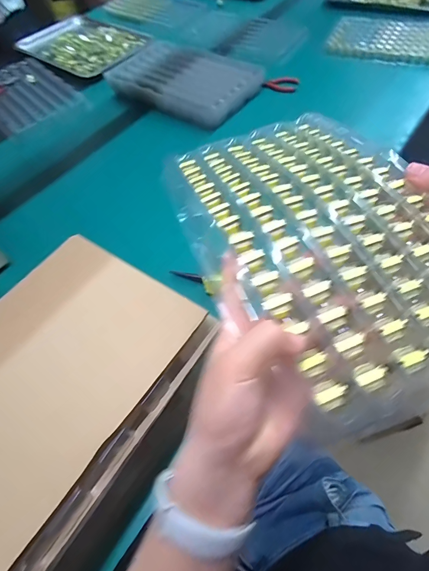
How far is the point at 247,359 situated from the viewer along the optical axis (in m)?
0.192

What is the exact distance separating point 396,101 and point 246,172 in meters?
0.678

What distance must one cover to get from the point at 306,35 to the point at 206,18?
13.40 inches

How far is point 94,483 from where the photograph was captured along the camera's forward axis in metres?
0.293

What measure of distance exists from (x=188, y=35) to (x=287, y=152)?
2.796 feet

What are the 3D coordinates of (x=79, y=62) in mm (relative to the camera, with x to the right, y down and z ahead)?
(-376, -623, 903)

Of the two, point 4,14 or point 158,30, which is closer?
point 158,30

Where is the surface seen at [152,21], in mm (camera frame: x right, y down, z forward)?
(-198, -841, 1028)

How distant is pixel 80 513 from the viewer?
29.0 cm

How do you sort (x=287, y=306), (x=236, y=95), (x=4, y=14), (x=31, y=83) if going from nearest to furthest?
(x=287, y=306) < (x=236, y=95) < (x=31, y=83) < (x=4, y=14)

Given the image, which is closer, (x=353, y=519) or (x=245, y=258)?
(x=245, y=258)

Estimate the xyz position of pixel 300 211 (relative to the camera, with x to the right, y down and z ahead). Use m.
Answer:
(0.078, -0.067, 0.294)

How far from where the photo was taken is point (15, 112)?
0.802 m

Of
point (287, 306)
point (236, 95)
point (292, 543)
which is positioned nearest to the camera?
point (287, 306)

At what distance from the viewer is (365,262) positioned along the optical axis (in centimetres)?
24.4

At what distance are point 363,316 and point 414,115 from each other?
71.9 cm

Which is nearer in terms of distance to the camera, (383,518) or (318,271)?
(318,271)

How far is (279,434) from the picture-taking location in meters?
0.201

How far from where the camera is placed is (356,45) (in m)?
0.841

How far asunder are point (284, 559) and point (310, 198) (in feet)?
1.485

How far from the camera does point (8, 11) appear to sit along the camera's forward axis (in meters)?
1.113

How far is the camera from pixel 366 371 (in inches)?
8.33

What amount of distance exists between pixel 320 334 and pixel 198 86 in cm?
74.8
